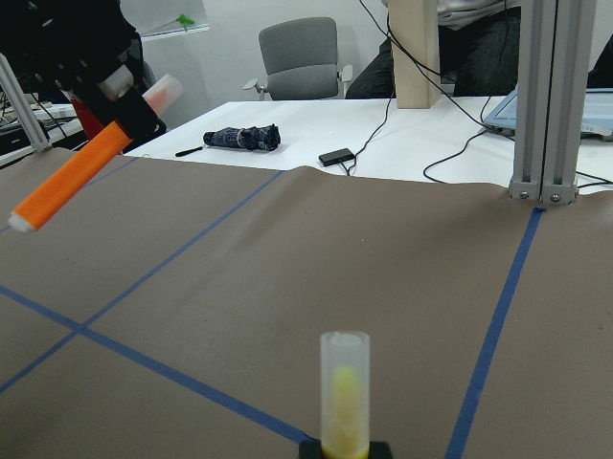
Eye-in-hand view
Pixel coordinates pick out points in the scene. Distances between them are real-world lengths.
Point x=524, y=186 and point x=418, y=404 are 31.0 centimetres apart.
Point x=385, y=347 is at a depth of 38.3 centimetres.
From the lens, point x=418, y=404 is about 33.0 centimetres away.
